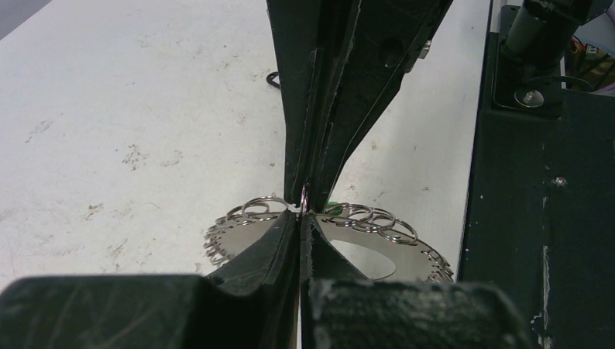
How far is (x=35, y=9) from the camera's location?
1.886 feet

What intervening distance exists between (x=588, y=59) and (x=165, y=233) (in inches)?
20.87

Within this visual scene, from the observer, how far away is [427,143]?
1.165ft

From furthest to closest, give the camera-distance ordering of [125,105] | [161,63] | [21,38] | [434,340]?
[21,38] → [161,63] → [125,105] → [434,340]

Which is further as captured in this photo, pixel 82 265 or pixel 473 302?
pixel 82 265

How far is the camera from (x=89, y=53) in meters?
0.491

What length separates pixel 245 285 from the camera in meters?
0.071

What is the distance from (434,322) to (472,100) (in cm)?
40.8

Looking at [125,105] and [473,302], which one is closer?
[473,302]

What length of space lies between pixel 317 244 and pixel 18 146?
0.459 m

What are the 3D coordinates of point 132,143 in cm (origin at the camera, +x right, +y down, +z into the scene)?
(-20.1, -3.6, 38.7)

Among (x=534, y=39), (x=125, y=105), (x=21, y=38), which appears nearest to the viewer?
(x=534, y=39)

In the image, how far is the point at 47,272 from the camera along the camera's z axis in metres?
0.306

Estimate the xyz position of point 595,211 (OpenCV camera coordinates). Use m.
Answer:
(0.260, 0.033, 0.295)

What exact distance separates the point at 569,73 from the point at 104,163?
0.558 meters

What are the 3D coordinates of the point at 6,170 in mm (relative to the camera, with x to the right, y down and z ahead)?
(-341, -5, 379)

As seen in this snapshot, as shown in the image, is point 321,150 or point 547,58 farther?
point 547,58

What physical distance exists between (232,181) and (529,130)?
1.038ft

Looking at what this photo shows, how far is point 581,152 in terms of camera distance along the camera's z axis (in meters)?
0.330

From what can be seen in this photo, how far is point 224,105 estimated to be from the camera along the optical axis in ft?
1.344

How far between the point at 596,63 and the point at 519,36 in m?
0.116

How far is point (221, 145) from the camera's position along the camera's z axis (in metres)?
0.374

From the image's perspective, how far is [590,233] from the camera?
0.934 ft
